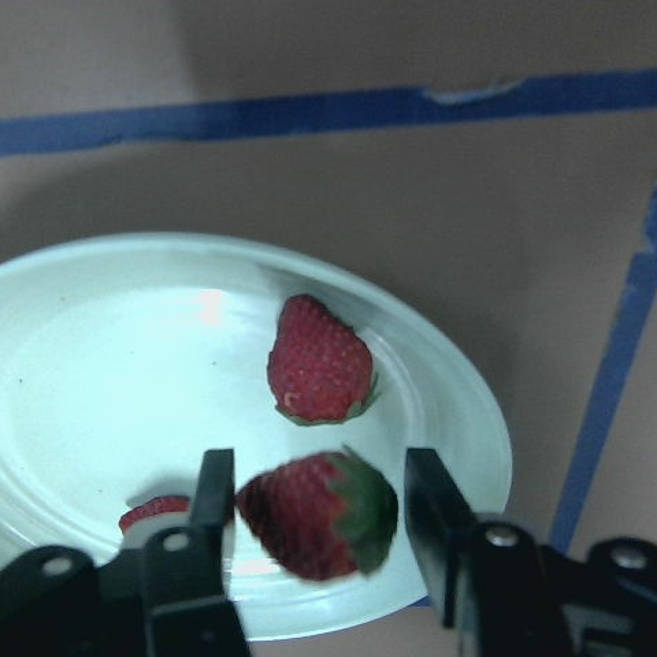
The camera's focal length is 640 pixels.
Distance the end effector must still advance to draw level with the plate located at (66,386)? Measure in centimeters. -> About 4.4 cm.
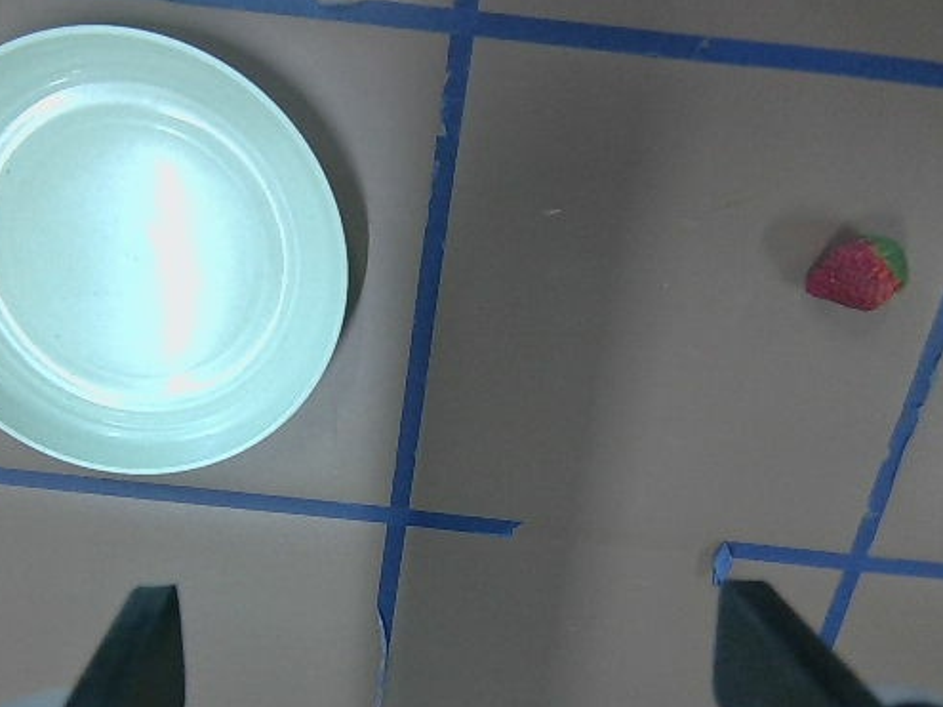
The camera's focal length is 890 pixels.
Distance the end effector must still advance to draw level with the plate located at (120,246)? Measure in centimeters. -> About 25.1 cm.
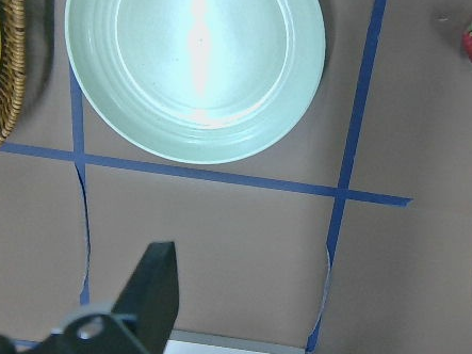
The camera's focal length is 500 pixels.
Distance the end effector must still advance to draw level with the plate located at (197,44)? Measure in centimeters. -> About 24.6 cm.
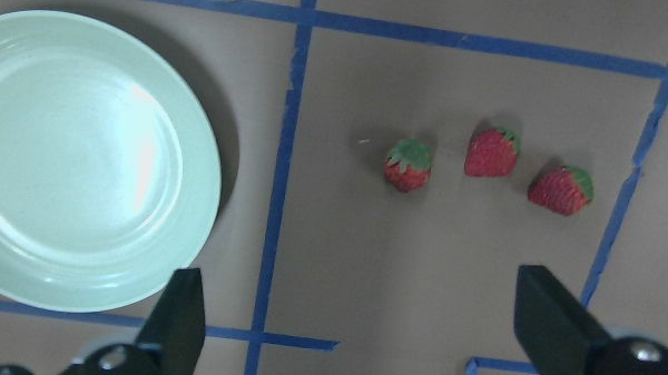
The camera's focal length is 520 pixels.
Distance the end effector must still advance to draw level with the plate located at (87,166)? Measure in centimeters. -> About 17.9 cm.
